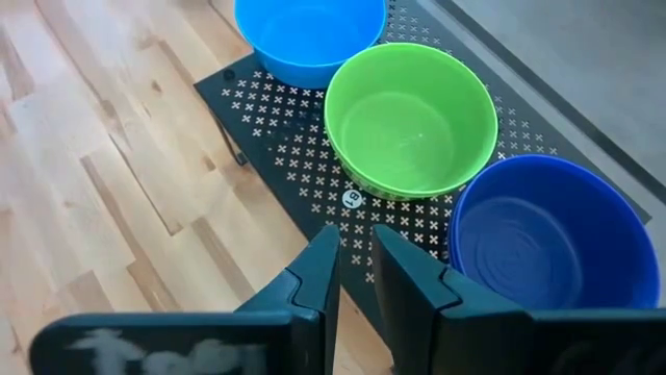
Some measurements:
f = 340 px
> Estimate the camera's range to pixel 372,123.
roughly 27.7 centimeters
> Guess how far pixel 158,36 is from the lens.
roughly 49.5 centimeters
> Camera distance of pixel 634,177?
roughly 144.1 centimeters
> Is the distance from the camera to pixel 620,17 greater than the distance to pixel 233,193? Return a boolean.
true
